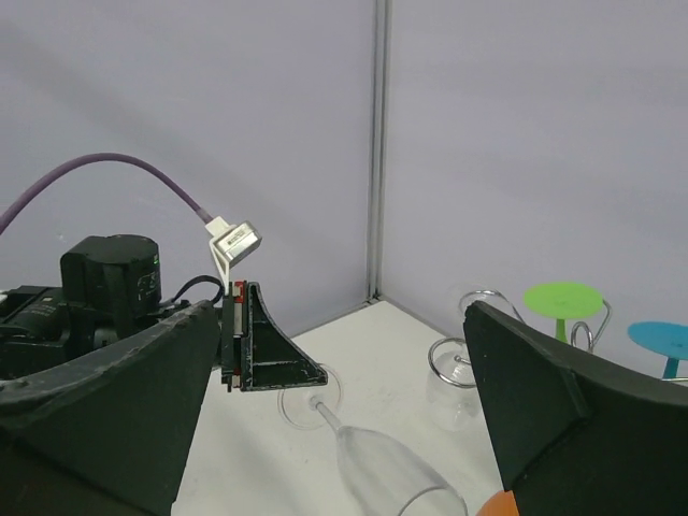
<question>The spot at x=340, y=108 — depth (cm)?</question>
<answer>89.9</answer>
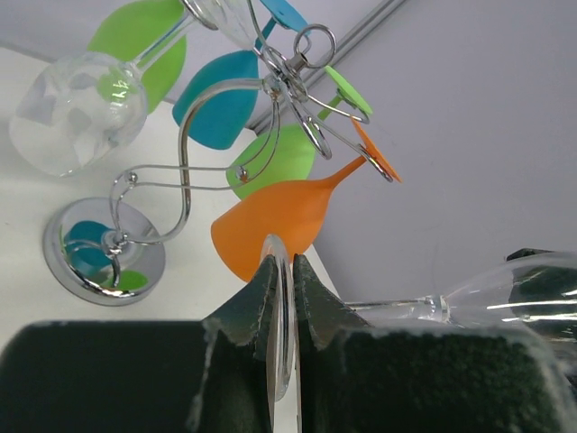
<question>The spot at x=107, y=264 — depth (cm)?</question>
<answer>42.3</answer>
